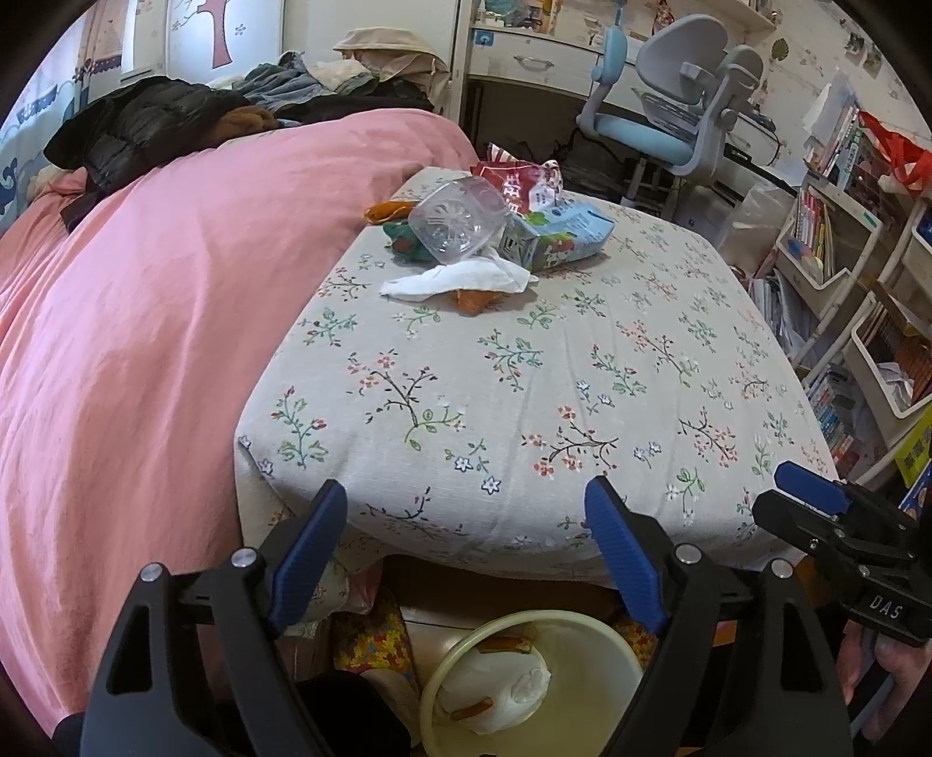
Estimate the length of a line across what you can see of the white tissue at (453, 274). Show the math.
Actual size: about 10.4 cm
Opposite edges: (395, 279), (526, 269)
Apparent size = sqrt((526 - 395)^2 + (279 - 269)^2) = 131 px
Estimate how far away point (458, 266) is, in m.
0.259
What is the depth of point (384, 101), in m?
0.653
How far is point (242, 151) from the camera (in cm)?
39.5
